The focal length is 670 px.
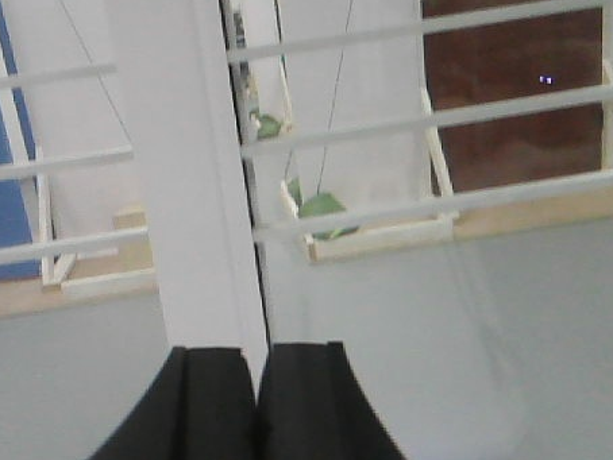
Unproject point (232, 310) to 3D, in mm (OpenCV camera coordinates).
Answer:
(-57, 64, 521)

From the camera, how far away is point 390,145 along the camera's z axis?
0.51 meters

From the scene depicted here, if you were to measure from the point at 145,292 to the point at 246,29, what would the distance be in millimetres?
222

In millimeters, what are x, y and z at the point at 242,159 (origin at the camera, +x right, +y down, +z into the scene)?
(-48, -52, 494)

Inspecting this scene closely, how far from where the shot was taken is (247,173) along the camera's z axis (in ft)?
1.64

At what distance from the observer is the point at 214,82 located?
472 mm

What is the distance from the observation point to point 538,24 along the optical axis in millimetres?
523

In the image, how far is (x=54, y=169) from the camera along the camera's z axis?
50.6 centimetres

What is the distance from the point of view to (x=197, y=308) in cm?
51.8

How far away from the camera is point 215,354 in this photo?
108 mm

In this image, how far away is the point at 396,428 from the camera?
0.64 metres

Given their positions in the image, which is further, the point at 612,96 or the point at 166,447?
the point at 612,96

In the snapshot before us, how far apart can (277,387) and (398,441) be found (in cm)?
60.9

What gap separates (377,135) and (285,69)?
0.279ft

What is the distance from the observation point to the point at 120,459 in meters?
0.08

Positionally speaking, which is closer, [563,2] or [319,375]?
[319,375]

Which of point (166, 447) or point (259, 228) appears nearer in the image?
point (166, 447)

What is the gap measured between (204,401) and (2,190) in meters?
0.49

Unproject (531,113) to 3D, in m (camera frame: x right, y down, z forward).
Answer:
(0.169, -0.088, 0.522)

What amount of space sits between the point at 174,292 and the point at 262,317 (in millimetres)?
81

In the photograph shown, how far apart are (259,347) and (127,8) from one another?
0.902ft
